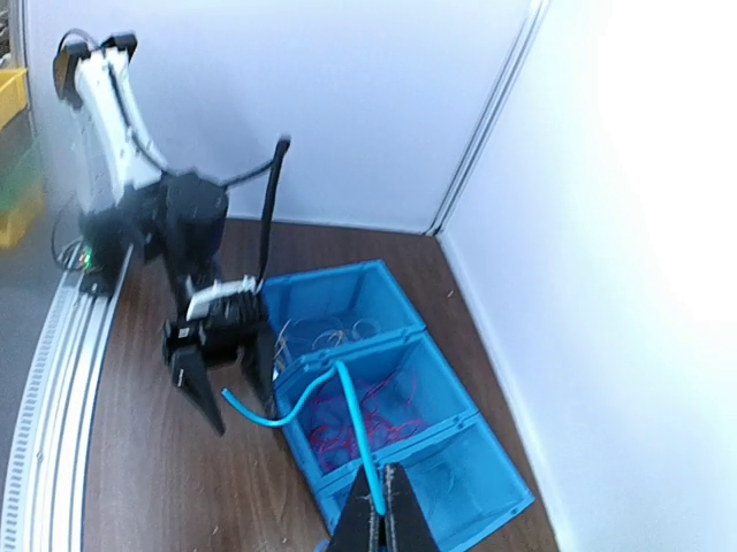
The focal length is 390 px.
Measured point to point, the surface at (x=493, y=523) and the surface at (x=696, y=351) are 13 inches apart.
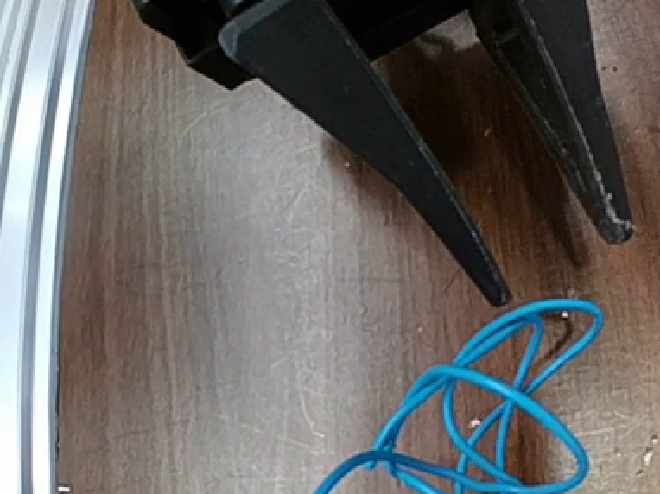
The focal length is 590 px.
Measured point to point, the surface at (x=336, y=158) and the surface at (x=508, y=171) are 2 inches apart.
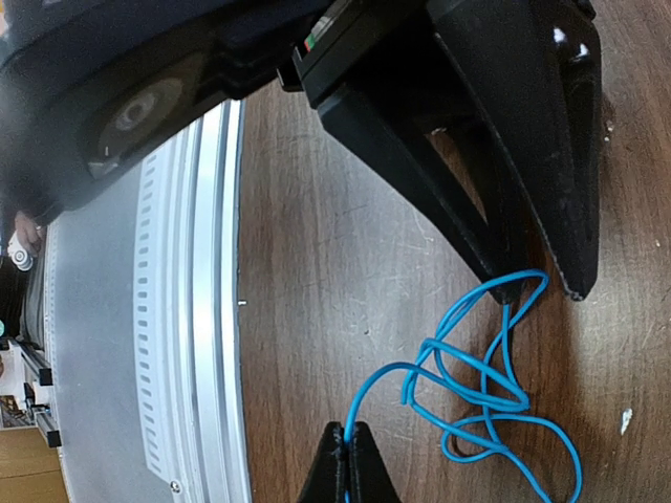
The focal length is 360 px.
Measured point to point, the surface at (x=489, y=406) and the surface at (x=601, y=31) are 6 inches apart.
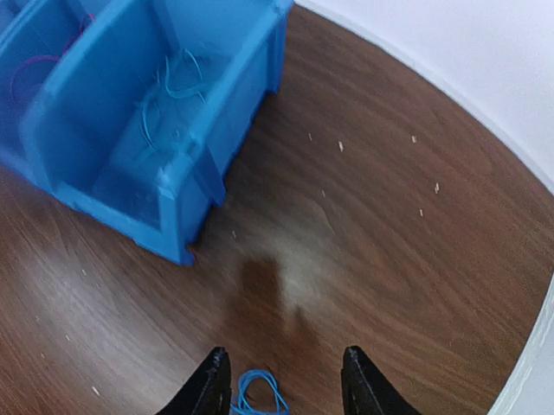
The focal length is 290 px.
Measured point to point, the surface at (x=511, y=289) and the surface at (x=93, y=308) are 18 inches apart.
